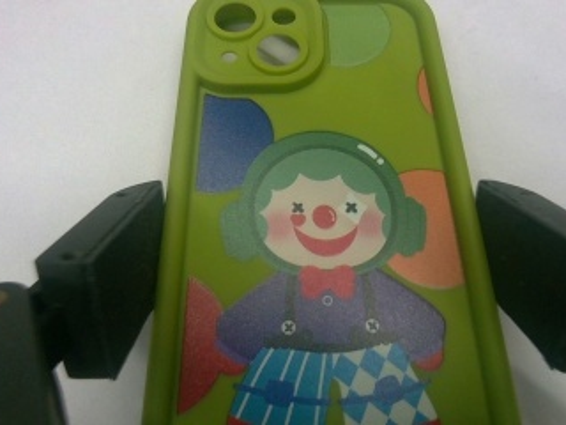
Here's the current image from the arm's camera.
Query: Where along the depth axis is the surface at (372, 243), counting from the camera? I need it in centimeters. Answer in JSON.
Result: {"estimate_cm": 8.4}
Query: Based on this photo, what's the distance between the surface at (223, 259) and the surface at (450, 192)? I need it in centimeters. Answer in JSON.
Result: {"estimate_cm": 5.4}
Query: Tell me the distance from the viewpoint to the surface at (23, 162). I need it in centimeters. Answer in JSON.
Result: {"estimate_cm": 11.1}
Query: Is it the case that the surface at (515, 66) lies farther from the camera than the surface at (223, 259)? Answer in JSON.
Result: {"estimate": true}
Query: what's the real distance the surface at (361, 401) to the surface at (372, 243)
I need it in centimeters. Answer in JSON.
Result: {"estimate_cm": 3.2}
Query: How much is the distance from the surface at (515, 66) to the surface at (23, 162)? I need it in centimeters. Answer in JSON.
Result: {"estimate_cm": 15.5}
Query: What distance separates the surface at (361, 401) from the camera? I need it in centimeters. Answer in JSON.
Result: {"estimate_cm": 7.3}
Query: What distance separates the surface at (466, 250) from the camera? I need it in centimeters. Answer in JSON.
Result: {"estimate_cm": 8.3}
